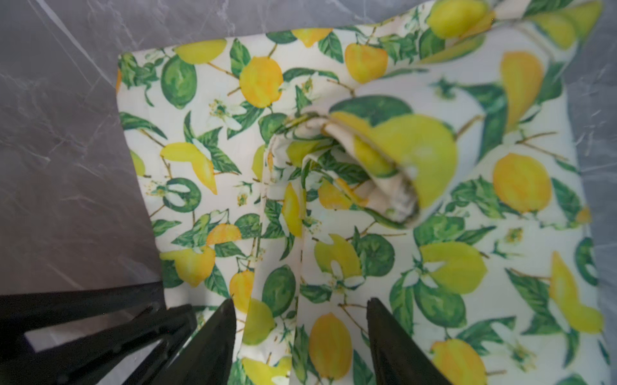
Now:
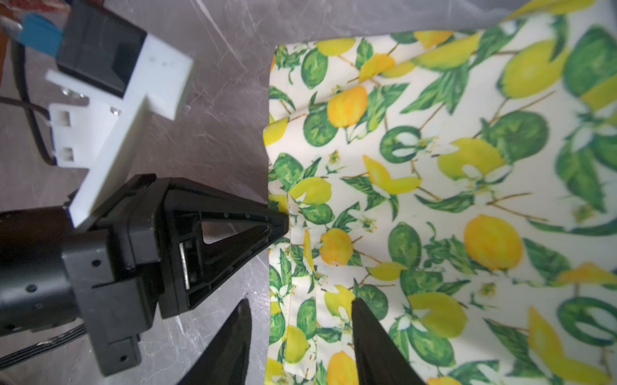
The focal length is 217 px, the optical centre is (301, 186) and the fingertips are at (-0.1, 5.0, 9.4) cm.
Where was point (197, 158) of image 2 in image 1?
[70, 232]
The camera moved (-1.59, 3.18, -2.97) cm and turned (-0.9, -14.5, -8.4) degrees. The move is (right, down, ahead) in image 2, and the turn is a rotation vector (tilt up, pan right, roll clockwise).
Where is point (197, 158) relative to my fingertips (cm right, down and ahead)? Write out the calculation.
In image 1: (70, 232)
Lens distortion: small, but non-square pixels can throw off triangulation
Depth by eye ~ 20.9 cm
Right of the camera ~ -10.0 cm
Down from the camera ~ -2.5 cm
Offset = (right, down, depth) - fingertips = (-10.0, -2.5, 20.9) - (-0.1, 5.0, 9.4) = (-9.9, -7.5, 11.5) cm
Between the fingers? no
